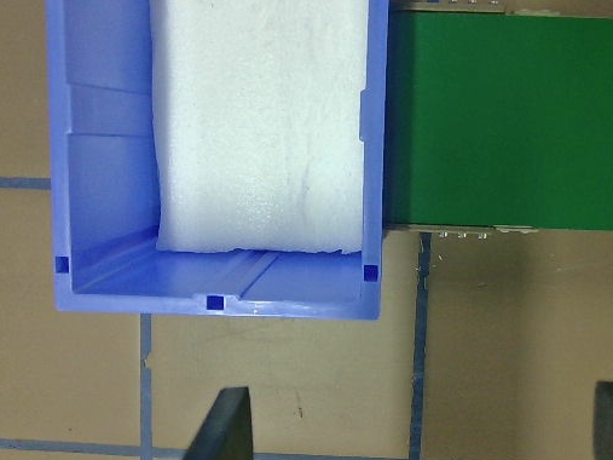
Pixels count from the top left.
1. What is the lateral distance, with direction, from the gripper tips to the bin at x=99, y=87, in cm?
19.7 cm left
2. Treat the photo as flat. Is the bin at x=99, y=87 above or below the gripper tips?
above
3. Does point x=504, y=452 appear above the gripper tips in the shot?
no
